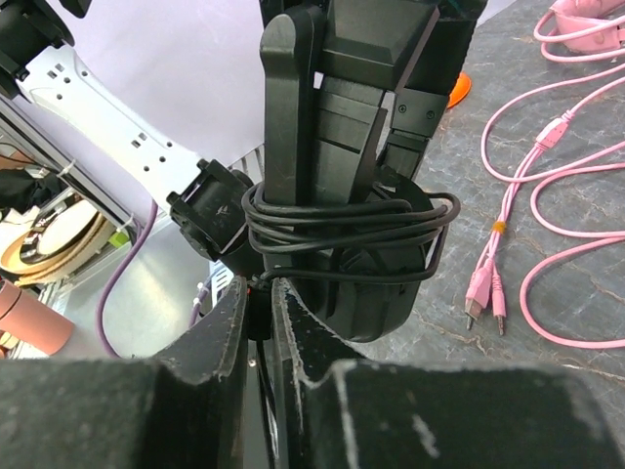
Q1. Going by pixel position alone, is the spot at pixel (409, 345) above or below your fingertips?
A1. below

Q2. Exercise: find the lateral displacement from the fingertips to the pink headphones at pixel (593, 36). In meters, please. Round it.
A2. 0.31 m to the right

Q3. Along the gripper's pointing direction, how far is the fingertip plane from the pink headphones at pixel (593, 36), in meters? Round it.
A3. 0.31 m

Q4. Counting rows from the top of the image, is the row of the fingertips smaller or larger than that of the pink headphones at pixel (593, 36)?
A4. larger

